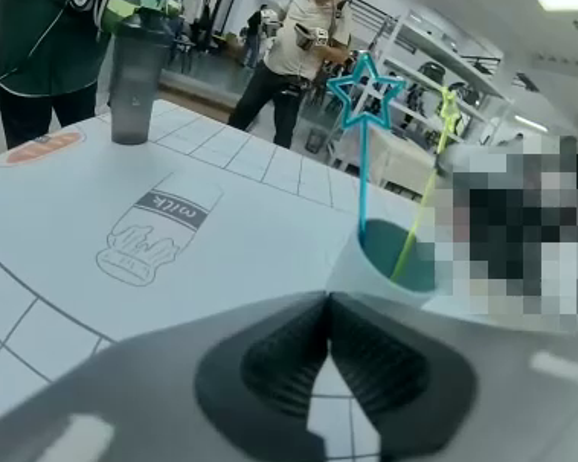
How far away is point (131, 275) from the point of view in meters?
0.206

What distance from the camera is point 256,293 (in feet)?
0.795

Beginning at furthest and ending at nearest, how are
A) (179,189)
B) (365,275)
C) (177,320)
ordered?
(179,189) → (177,320) → (365,275)

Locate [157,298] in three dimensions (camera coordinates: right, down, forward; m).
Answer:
(-0.118, 0.063, 0.202)

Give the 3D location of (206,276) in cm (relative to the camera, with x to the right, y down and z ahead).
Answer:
(-8.3, 4.8, 23.7)

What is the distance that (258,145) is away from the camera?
50.7cm

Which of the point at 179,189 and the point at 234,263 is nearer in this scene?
the point at 234,263

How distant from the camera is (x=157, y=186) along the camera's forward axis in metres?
0.299

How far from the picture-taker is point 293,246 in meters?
0.311

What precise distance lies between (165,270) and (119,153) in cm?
22.8

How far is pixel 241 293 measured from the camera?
0.237 metres

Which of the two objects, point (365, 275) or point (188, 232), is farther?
point (188, 232)

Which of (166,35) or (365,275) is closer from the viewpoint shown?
(365,275)

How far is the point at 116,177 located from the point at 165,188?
70mm

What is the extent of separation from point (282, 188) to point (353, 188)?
0.189 metres

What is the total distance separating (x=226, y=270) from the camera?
0.250 meters

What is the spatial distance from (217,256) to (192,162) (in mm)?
197

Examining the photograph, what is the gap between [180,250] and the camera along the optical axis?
0.246m

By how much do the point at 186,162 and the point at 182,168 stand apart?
20mm

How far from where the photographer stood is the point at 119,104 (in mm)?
285

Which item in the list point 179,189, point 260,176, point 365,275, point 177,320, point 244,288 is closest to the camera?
point 365,275

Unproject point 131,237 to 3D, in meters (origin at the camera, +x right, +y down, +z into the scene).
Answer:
(-0.168, 0.012, 0.233)

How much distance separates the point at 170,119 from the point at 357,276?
1.658 feet
